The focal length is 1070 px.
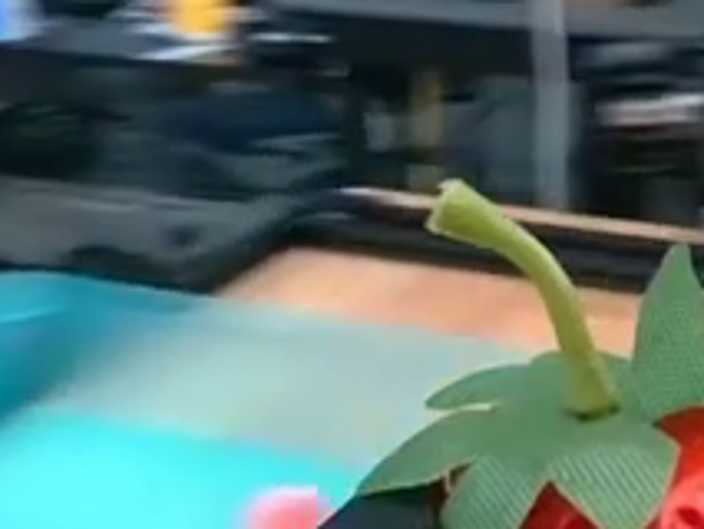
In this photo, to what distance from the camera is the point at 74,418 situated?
527 millimetres

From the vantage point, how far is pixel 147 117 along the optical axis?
143.40 inches

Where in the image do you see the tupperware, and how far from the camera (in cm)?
[11, 461], 48.8 cm

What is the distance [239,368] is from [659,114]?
0.21 meters

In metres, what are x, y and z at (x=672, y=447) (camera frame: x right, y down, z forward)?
(0.027, 0.015, 0.086)

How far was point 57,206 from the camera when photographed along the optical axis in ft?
12.63

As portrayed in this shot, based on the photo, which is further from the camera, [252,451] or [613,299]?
[613,299]

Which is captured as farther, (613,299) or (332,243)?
(332,243)

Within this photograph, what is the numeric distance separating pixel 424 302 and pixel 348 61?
1.838 feet

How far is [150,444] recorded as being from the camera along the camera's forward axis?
501mm

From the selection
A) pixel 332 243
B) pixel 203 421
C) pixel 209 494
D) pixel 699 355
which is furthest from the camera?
pixel 332 243

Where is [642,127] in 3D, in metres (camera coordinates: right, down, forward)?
(0.127, -0.060, 0.456)

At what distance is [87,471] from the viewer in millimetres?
478

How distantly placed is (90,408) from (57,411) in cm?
1.7

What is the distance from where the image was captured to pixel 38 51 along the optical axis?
7.268 ft

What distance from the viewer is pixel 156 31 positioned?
7.679 feet

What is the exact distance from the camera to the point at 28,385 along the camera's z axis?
535mm
